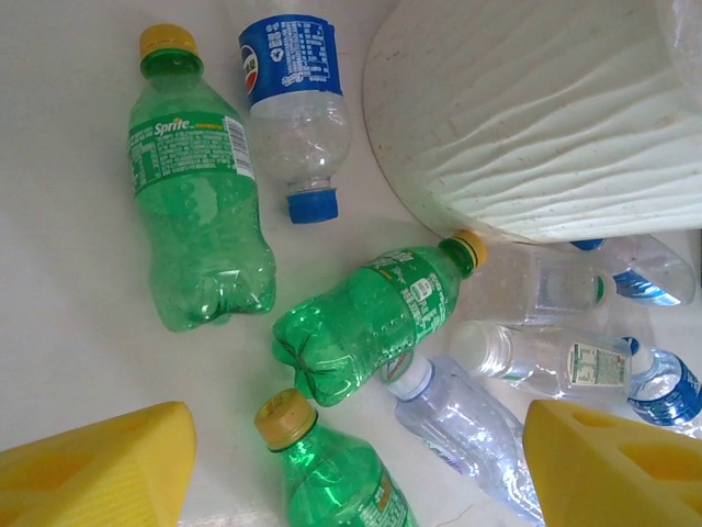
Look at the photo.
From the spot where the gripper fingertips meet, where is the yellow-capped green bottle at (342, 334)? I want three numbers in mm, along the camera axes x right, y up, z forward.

(-6, -3, 138)

